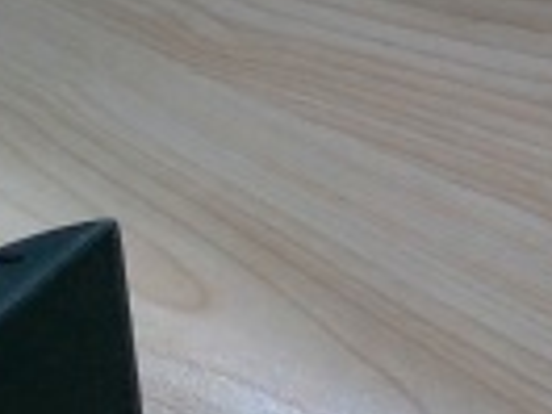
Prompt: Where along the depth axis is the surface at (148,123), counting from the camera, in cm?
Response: around 24.4 cm

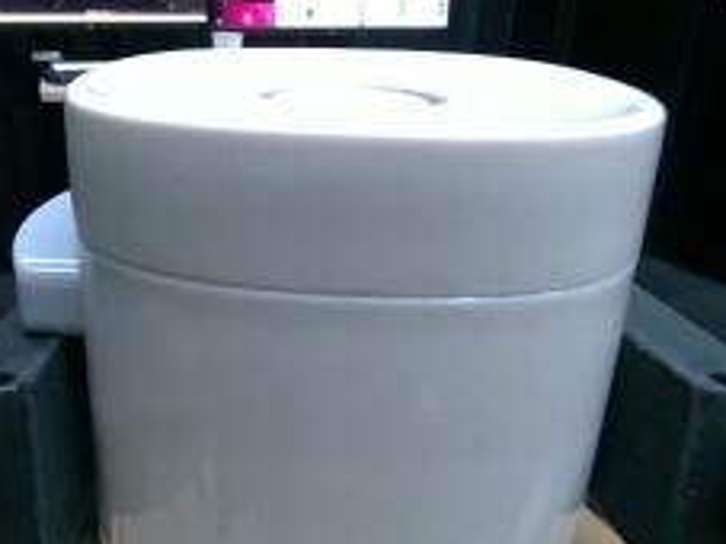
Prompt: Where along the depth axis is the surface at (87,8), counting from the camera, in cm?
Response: around 167.8 cm

